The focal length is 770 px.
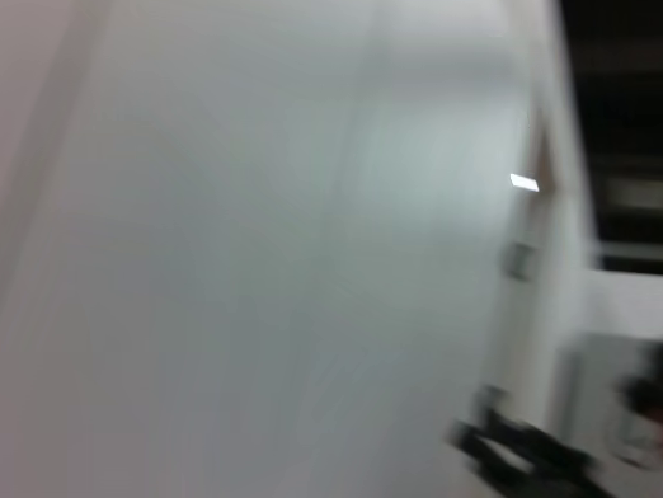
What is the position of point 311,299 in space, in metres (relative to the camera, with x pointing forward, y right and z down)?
(0.668, -0.017, 0.044)

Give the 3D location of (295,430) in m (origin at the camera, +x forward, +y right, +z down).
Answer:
(0.673, -0.032, 0.158)

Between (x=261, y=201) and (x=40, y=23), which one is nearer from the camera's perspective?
(x=40, y=23)

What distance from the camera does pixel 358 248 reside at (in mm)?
740

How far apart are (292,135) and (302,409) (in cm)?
24.6

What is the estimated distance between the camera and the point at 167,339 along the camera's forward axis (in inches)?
19.30

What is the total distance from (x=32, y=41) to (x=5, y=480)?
217 millimetres

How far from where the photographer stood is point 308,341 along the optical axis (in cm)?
67.2

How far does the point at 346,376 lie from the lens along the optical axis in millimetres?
755

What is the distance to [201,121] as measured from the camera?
48.9cm

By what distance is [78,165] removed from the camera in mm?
400

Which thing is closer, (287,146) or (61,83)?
(61,83)

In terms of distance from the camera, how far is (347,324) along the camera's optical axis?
74.1 centimetres

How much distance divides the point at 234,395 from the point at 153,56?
10.23 inches

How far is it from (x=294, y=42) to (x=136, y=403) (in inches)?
11.31

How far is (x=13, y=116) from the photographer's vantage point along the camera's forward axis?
1.180 ft

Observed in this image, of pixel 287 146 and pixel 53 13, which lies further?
pixel 287 146

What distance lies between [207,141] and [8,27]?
165mm

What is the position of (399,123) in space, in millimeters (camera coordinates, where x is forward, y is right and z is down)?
(789, 69, -127)

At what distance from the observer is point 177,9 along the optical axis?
1.494ft

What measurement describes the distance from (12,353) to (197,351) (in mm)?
161
